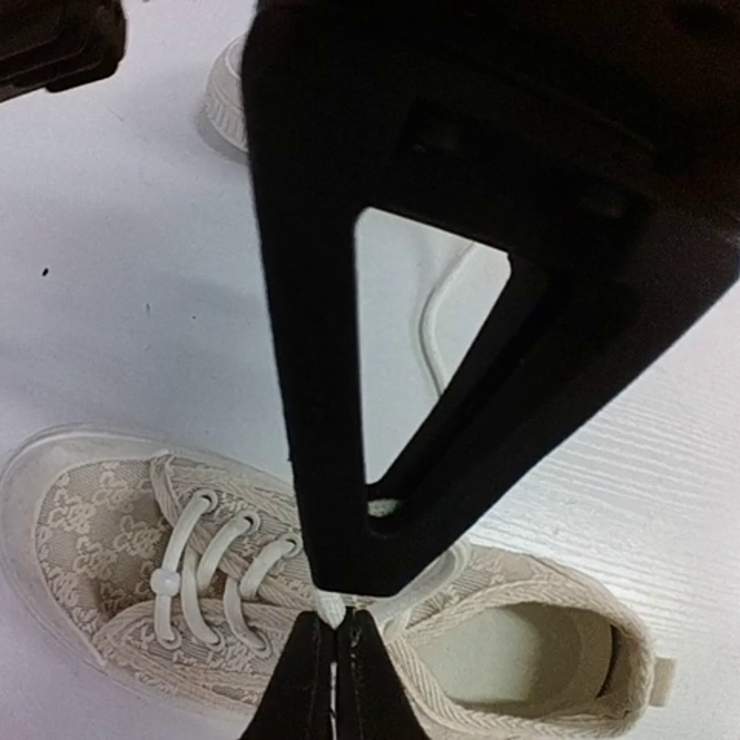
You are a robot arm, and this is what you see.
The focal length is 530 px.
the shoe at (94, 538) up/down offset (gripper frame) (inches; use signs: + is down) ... 1.5
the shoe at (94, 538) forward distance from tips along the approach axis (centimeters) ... 5.8
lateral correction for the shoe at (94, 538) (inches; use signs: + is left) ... 3.4
